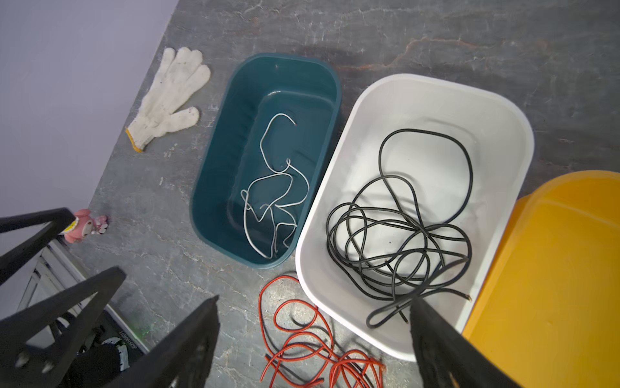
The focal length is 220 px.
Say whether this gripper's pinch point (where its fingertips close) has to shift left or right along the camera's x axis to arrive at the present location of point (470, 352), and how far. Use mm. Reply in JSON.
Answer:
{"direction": "right", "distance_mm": 48}

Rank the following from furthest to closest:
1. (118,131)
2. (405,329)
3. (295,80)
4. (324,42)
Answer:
(118,131)
(324,42)
(295,80)
(405,329)

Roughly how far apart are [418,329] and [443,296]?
0.569 ft

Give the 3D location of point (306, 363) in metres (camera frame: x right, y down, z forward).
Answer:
(-0.009, 0.215, 0.281)

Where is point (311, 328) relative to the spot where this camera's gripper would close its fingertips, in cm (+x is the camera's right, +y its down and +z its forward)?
(-0.2, 12.4, 19.1)

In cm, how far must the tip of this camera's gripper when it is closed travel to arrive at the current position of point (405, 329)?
18.1

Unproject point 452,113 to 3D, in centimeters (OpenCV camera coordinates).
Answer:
(14.8, -7.3, 23.1)

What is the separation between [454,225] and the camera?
236 millimetres

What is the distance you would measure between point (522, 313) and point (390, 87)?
0.838 ft

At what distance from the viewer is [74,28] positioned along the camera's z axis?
399 mm

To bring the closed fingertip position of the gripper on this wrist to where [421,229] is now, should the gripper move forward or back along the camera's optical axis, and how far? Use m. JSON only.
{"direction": "forward", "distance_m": 0.147}

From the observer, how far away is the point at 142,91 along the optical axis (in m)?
0.46

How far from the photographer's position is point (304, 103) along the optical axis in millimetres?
325

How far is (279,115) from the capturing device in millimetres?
337

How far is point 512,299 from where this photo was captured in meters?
0.22

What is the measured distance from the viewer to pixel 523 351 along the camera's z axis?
0.707 ft

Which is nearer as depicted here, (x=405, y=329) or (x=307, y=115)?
(x=405, y=329)

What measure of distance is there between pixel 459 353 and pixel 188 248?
397 mm

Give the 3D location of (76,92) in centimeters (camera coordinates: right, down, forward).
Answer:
(-46.4, -17.1, 42.4)

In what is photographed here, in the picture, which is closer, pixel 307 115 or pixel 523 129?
pixel 523 129

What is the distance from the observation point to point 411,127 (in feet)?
0.89

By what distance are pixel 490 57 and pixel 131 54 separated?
64.9 centimetres

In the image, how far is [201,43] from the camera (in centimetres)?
42.4

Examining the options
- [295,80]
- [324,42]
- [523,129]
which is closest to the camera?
[523,129]

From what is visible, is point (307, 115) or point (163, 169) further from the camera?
point (163, 169)

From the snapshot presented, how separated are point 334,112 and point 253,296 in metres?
0.26

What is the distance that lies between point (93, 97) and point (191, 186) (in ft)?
0.97
